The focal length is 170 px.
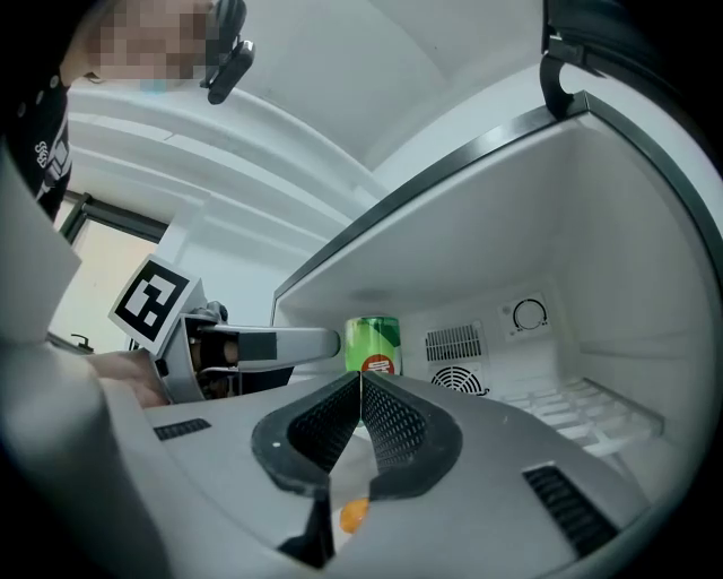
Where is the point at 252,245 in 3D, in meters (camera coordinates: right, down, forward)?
(-0.603, -0.232, 0.833)

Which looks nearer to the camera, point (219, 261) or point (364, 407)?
point (364, 407)

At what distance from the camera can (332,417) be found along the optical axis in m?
0.076

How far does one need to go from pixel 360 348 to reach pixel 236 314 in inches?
30.55

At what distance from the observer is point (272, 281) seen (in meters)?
0.854

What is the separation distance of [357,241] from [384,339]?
3.90 inches

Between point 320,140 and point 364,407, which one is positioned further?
point 320,140

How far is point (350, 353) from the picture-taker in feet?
0.560

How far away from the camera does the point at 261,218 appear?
35.79 inches

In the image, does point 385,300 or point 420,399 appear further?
point 385,300

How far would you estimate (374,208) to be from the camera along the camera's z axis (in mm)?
126

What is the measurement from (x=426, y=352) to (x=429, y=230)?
0.227 metres

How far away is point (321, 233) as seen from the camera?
1169 millimetres

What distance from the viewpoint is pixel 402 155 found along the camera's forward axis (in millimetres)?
1028

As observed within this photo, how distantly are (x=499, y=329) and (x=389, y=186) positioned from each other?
3.642ft

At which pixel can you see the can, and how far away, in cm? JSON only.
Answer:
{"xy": [372, 343], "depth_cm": 16.4}

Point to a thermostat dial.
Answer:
(529, 316)

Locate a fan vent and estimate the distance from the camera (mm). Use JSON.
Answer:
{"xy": [456, 385], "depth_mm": 215}

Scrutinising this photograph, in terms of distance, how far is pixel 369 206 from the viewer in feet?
3.584

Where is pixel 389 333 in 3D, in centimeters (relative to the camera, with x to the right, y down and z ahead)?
(2.8, 4.6, 17.2)
